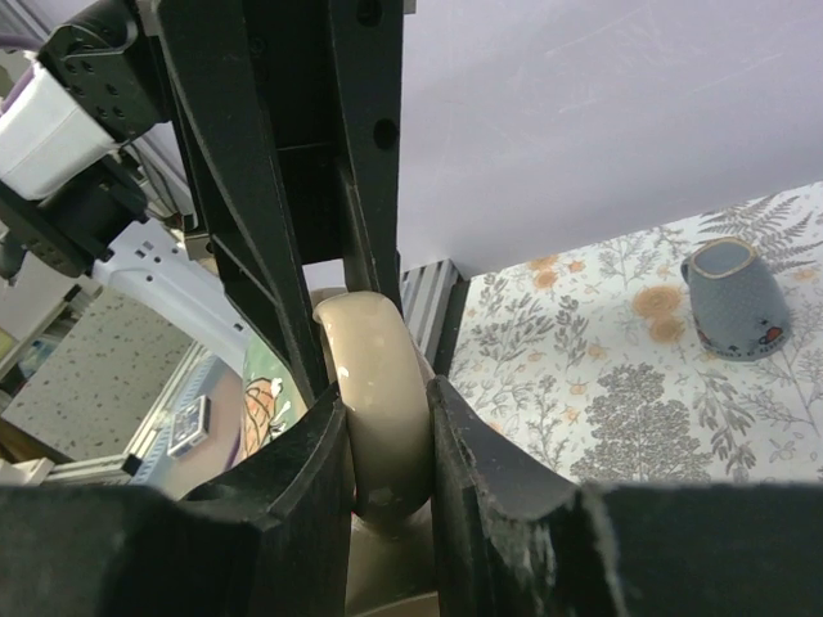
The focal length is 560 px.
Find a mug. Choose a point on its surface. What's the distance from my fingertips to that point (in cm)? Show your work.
Where the fingertips would meet: at (391, 383), depth ≈ 14.9 cm
Mug: at (736, 295), depth ≈ 41.8 cm
Ahead = object depth − fingertip depth = 41.8 − 14.9 = 26.9 cm
Right of the fingertips ≈ 25.9 cm
Down from the fingertips ≈ -3.3 cm
Total distance = √(ahead² + right² + down²) = √(26.9² + 25.9² + (-3.3)²) = 37.5 cm
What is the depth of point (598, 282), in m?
0.611
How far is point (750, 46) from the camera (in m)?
0.527
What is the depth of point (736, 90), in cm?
55.6
